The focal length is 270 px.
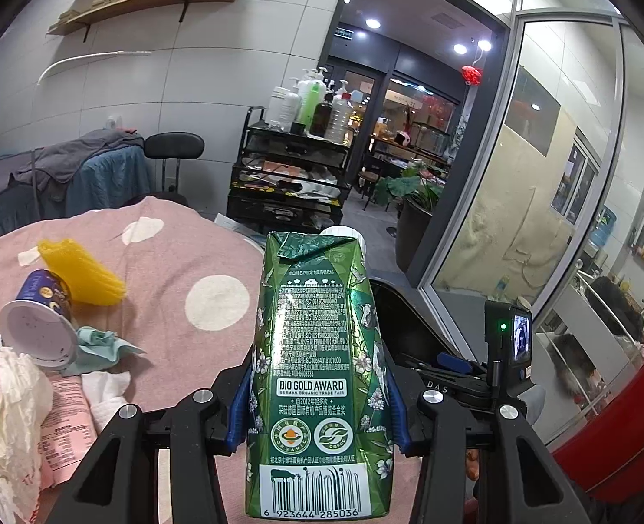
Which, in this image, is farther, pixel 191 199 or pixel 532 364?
pixel 191 199

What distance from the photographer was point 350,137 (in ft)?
2.616

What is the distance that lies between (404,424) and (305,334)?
4.5 centimetres

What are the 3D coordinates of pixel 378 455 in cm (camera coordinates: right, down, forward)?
(1.7, 5.9, 6.5)

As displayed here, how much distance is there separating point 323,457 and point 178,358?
18.8 centimetres

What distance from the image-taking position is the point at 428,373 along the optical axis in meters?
0.221

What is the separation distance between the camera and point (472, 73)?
75.78 inches

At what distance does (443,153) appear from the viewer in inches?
160.71

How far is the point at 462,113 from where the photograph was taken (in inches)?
149.57

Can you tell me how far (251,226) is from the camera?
0.884 metres

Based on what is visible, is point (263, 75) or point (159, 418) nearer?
point (159, 418)

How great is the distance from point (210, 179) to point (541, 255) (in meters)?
2.565

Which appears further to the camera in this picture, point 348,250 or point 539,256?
point 539,256

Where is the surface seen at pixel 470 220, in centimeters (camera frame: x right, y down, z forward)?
(93.9, -27.2, 149.7)

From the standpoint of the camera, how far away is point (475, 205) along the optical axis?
56.64 inches

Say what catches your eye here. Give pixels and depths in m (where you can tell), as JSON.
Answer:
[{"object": "yellow foam sleeve", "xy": [80, 269]}, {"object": "upright green milk carton", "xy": [318, 369], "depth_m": 0.083}, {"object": "tipped purple paper cup", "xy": [41, 326]}]

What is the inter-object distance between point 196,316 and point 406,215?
2.063 meters

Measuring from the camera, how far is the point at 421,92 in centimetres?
368.3
